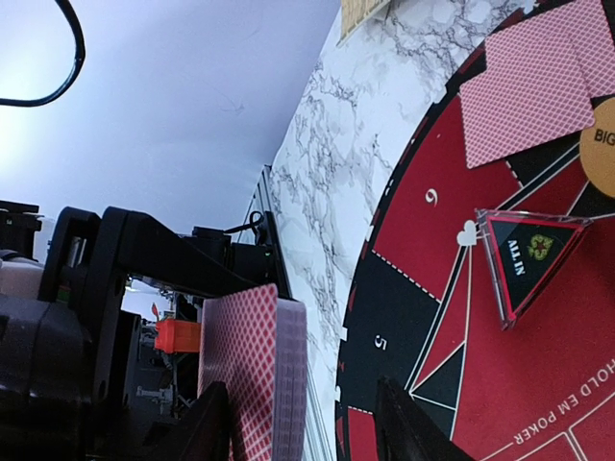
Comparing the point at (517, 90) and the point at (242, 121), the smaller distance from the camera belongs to the point at (517, 90).
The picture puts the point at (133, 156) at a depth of 22.0 inches.
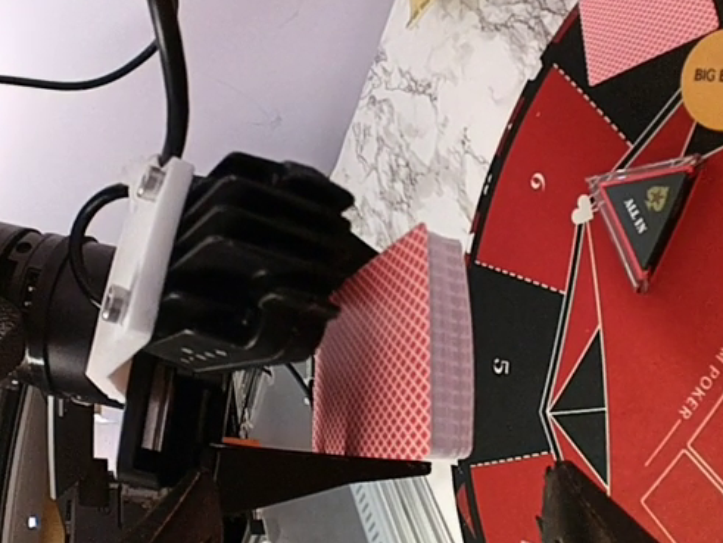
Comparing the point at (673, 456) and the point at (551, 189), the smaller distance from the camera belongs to the point at (673, 456).
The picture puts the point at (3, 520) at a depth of 145.1 inches.
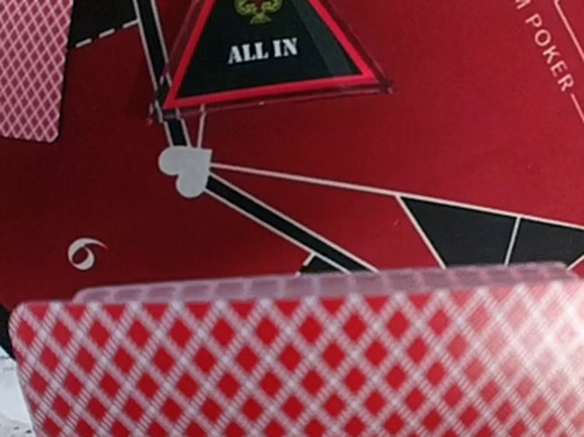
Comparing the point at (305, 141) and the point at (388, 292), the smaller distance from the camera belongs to the point at (388, 292).
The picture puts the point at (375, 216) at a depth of 6.3 inches.
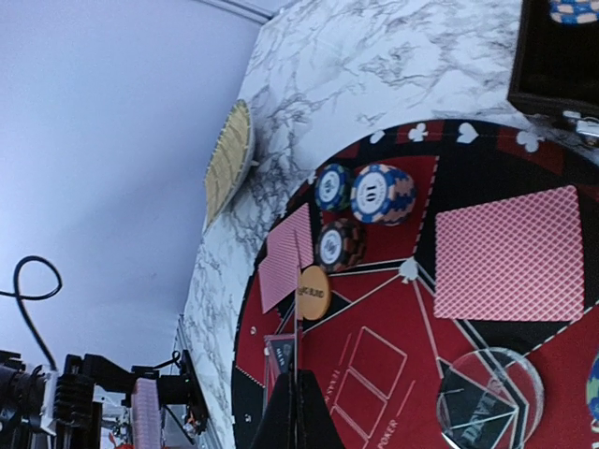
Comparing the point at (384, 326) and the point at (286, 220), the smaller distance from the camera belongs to the point at (384, 326).
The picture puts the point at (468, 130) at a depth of 6.8 inches.
